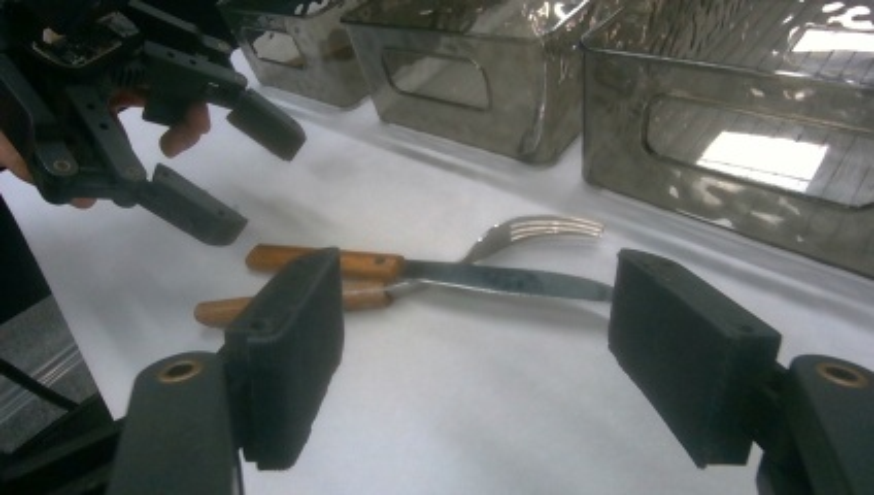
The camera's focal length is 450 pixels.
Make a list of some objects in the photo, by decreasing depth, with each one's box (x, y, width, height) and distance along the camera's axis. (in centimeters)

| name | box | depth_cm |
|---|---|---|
| clear gray plastic bin | [218, 0, 151, 107] | 34.3 |
| clear gray plastic bin | [342, 0, 276, 163] | 23.2 |
| knife with wooden handle | [198, 245, 414, 77] | 21.2 |
| clear gray plastic bin | [581, 0, 293, 276] | 16.4 |

